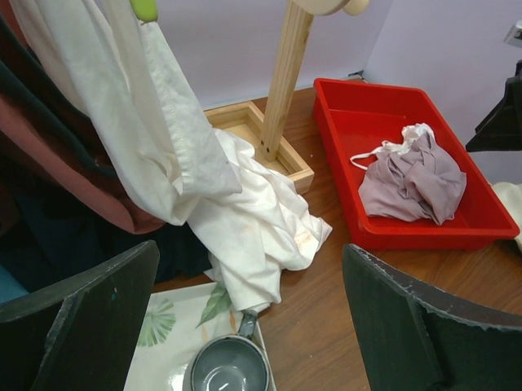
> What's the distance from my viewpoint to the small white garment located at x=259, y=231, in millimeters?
469 mm
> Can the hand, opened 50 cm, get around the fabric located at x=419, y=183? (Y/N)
Y
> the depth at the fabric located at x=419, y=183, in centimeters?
55.4 cm
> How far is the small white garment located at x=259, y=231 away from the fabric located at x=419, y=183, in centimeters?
30.1 cm
